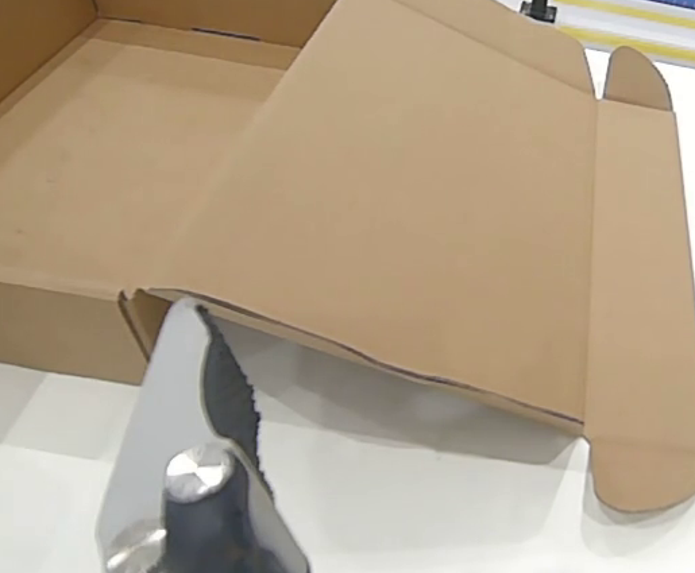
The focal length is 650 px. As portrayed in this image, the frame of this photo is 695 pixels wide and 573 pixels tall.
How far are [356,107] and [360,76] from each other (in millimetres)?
32

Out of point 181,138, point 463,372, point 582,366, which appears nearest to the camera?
point 463,372

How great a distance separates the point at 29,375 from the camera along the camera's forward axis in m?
0.35

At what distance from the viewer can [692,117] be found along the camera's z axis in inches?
18.22

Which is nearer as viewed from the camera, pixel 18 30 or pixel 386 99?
pixel 386 99

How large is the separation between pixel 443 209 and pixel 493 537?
0.563 feet

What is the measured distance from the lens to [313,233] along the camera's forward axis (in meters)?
0.32

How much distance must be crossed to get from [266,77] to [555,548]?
1.286 ft

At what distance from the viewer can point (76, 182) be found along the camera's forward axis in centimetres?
44.2

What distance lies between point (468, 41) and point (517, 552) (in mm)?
362

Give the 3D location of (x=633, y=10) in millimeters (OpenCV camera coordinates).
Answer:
(1035, -1046, 2202)

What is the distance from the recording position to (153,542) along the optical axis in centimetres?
9.1

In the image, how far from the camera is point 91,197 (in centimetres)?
43.1

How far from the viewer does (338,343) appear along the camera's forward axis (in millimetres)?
285

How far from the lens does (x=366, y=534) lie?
281 millimetres

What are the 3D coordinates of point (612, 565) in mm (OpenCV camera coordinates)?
(109, 119, 257)

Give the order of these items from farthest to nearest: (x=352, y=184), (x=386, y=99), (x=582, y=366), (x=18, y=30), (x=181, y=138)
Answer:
(x=18, y=30)
(x=181, y=138)
(x=386, y=99)
(x=352, y=184)
(x=582, y=366)

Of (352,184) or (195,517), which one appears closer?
(195,517)

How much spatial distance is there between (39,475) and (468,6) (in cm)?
40.8

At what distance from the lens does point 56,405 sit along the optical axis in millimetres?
339

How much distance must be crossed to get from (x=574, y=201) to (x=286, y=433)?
220 millimetres

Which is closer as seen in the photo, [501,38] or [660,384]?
[660,384]

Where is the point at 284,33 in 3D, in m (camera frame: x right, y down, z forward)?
(-0.048, -0.200, 0.537)
